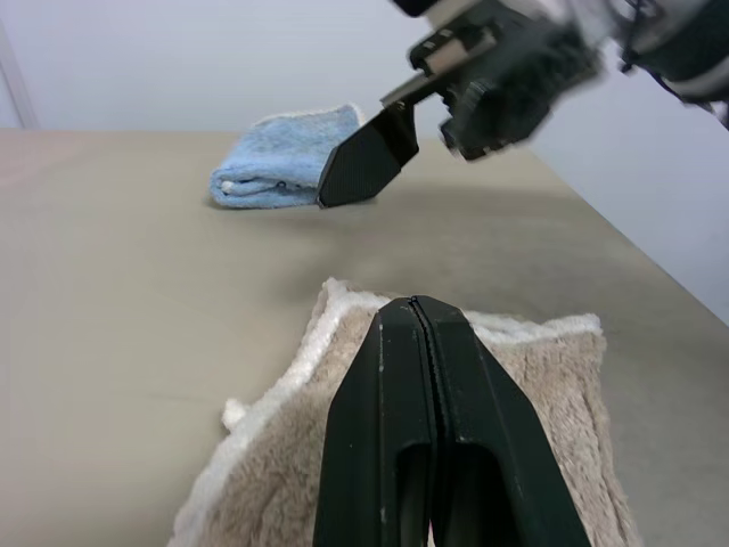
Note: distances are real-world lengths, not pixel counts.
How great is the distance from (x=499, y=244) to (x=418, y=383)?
0.910ft

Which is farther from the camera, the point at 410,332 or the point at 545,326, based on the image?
the point at 545,326

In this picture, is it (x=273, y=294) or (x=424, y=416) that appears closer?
(x=424, y=416)

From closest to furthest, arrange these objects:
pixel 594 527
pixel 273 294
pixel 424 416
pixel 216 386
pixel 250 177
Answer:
pixel 424 416
pixel 594 527
pixel 216 386
pixel 273 294
pixel 250 177

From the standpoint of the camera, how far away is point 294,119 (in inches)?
17.47

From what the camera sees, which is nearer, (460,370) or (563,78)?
(460,370)

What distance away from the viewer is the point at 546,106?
0.178 m

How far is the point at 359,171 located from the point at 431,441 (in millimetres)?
179

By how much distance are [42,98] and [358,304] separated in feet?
2.657

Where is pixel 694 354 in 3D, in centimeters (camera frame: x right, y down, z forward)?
(16.7, 4.1, 22.8)

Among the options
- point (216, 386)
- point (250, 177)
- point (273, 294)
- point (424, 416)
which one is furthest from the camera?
point (250, 177)

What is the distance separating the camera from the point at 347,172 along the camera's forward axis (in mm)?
220

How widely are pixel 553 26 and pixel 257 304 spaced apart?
0.641 ft

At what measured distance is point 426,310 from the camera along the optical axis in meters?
0.084

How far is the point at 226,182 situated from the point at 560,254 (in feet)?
0.888

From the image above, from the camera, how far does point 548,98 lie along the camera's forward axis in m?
0.175

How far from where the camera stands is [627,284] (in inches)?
11.25

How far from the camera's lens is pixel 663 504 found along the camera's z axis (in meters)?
0.160

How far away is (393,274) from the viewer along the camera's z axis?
288 mm

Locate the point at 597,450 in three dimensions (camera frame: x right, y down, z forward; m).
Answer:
(0.090, 0.069, 0.175)

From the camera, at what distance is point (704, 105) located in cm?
26.0

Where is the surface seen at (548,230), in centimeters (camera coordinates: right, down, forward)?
(13.9, -3.4, 34.7)
